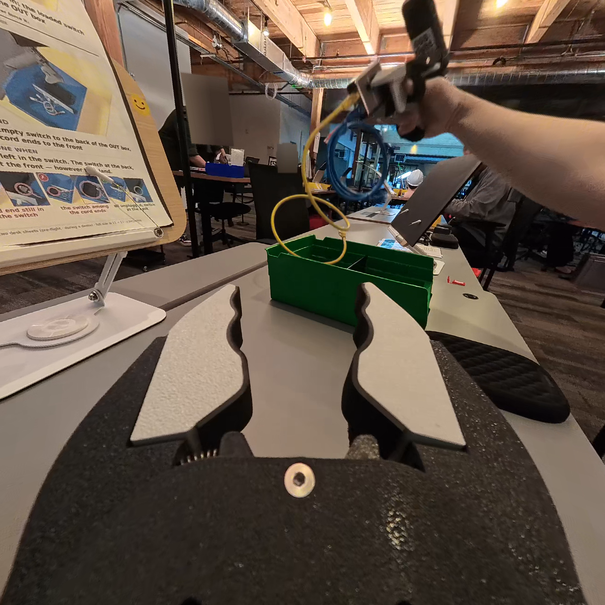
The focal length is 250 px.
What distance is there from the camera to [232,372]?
77mm

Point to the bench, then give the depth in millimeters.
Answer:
(294, 360), 348 millimeters

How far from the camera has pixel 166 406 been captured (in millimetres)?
66

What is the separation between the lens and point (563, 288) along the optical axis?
3.048 m

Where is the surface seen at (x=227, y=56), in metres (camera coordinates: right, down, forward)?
(-1.432, -4.705, 4.856)

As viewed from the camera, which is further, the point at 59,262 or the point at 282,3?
the point at 282,3

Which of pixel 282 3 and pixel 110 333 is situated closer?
pixel 110 333

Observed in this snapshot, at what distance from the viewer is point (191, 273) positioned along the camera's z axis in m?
0.593

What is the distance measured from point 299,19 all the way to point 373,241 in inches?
222.99

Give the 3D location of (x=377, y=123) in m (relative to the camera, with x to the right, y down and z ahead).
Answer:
(0.132, -0.317, 0.449)

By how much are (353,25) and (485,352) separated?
6402 mm

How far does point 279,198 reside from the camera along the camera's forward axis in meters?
1.554

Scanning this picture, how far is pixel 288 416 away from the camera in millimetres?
265

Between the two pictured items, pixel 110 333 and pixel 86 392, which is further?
pixel 110 333

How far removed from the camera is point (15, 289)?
1877 mm

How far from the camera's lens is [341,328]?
0.437 m

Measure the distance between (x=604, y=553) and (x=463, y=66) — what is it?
645.4cm
